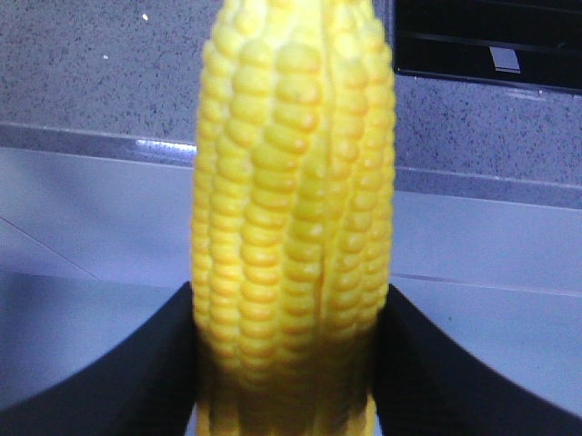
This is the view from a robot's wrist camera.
which one closer to camera, the point at <68, 115> or the point at <496, 399>? the point at <496, 399>
Assess if the point at <287, 137> is at a larger distance from the camera than the point at <17, 49>. Write 1 for yes and 0 for no. 0
How far off is the point at <363, 190> from whoever took this picture? 8.9cm
Depth estimate for the point at <252, 123>, please. 8.3cm
How far does the camera sit from the point at <126, 371>? 7.4cm
Could you tell me how far apart the point at <496, 399> and the point at <252, 123> really are? 6.0cm
Next, the distance between the point at <17, 49> and the point at <68, 115>. 7.5cm
